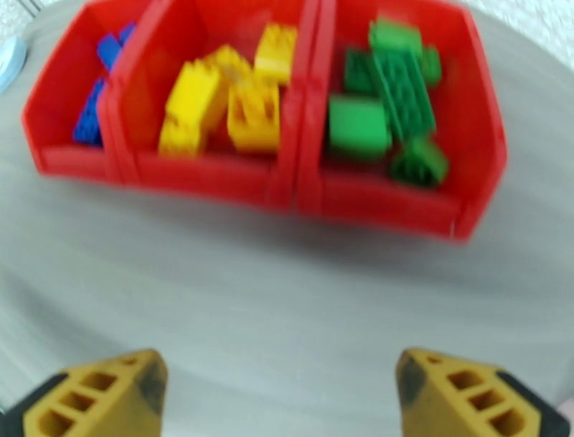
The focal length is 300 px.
Input: Left or right of the claw is the red tray at (336, 192)?
Output: Right
Input: sideways move needed to align with the blue lego at (108, 47) (millimetres)? A rough figure will do.
Output: Left 178 mm
Input: How much further along its pointing direction must the tool tip go to reach the level of the yellow lego at (275, 50) (millimetres)? A rough figure will do.
Output: 186 mm
Input: left or right of the jaws: the yellow brick at (198, 98)
Output: Left
Input: What is the depth gap between the gripper fingertips and the blue lego at (108, 47), along the approach direction only (millimetres)? A rough figure will do.
Output: 215 mm
Input: Give the horizontal offset in the image from the fingertips to the yellow lego at (275, 50). Measure in millimetres. A rough figure will do.
Output: Left 10 mm
Input: How far forward must the end effector still travel before its fingertips draw even with the red tray at (336, 192) (millimetres)? A rough figure will do.
Output: 99 mm
